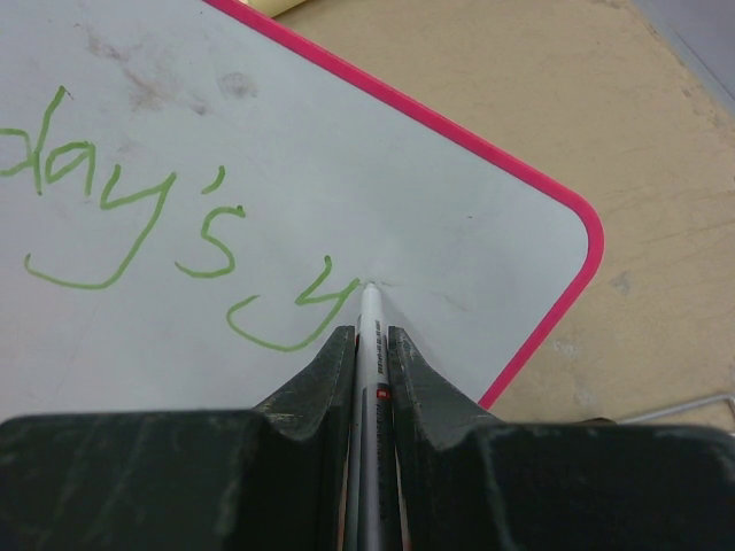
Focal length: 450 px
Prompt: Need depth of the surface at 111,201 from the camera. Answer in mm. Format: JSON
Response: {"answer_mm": 190}

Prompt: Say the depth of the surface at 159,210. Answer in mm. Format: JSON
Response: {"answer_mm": 190}

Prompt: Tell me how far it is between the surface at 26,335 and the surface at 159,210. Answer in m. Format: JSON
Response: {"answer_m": 0.099}

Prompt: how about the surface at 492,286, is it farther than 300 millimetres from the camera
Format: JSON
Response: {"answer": false}

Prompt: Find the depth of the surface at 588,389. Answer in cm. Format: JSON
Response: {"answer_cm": 31.6}

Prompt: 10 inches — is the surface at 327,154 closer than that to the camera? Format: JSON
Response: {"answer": true}

